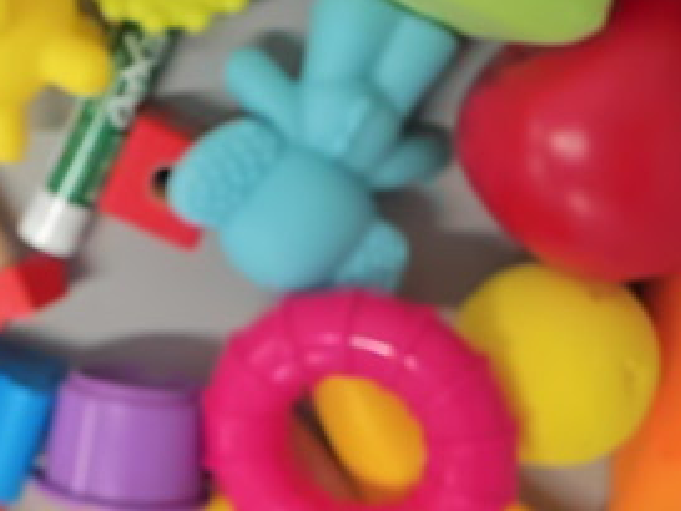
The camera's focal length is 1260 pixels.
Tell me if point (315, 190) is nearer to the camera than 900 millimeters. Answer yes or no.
yes
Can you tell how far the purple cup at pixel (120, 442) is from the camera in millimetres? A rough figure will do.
374
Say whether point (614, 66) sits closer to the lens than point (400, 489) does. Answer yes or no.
yes
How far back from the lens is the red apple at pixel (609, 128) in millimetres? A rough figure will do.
341
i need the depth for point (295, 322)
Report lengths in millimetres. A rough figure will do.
366
